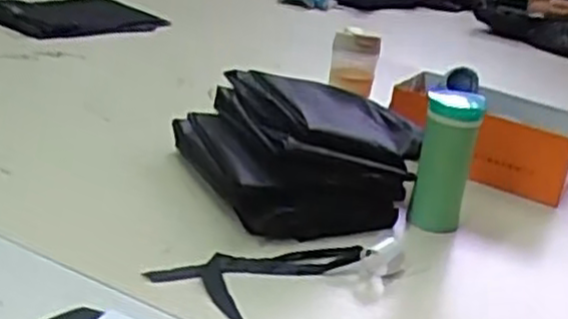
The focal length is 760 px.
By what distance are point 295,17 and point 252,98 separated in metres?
1.61

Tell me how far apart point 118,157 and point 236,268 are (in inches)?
11.01

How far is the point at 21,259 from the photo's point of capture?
839mm

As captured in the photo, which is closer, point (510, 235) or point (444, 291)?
point (444, 291)

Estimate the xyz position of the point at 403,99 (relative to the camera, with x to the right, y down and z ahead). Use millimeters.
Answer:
(203, -101, 1276)

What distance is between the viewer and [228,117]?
1096 millimetres

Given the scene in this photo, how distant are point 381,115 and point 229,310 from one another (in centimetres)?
45.5

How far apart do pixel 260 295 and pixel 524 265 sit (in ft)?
1.49

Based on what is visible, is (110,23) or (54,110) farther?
(110,23)

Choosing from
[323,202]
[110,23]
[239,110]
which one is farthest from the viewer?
[110,23]

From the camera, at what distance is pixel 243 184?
3.109ft

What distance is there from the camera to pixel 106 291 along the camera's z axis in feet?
2.64

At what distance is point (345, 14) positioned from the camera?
2853 millimetres

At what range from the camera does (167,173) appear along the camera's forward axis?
3.526 ft

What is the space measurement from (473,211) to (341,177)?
285 millimetres

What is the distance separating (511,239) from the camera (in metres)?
1.14

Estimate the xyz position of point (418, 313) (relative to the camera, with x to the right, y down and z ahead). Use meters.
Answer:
(0.158, 0.181, 0.885)

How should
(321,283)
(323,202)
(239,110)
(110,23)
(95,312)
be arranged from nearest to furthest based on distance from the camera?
(95,312) < (321,283) < (323,202) < (239,110) < (110,23)

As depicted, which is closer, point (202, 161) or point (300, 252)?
point (300, 252)

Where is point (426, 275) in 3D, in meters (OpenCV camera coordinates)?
(0.180, 0.146, 0.953)

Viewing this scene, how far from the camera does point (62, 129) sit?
1102 mm

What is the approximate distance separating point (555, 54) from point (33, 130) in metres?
2.12

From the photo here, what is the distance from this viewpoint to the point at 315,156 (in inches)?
38.76
